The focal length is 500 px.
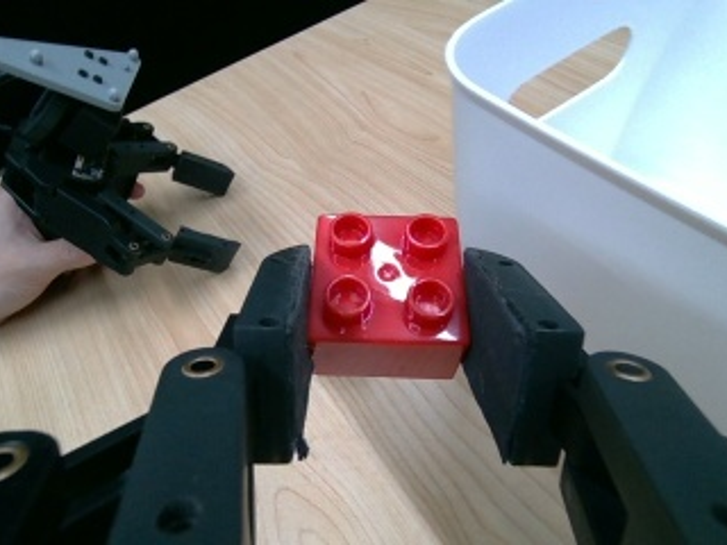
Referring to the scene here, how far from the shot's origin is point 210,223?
0.354m

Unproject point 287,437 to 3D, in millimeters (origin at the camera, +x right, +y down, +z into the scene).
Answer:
(-12, 27, 80)

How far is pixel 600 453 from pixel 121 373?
0.278 m

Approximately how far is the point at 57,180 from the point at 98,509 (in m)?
0.251

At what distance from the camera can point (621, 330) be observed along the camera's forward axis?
149 millimetres

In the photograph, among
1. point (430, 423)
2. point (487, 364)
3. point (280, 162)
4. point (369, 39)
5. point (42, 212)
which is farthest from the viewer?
point (369, 39)

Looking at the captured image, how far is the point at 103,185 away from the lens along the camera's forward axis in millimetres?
279

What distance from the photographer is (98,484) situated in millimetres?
63

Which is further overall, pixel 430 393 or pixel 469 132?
pixel 430 393

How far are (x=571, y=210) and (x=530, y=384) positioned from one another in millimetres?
77

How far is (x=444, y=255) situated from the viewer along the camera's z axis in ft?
0.376

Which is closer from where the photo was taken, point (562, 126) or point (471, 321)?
point (471, 321)

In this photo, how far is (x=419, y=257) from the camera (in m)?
0.112

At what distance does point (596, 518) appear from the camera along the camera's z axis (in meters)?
0.066

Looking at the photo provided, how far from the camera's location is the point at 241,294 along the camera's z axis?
30.6 cm

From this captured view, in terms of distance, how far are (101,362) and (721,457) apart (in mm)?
305

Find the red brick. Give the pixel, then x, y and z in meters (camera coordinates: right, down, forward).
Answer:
[389, 296], at (0.005, 0.005, 0.105)

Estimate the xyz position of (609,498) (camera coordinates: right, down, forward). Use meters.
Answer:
(0.033, 0.030, 0.067)
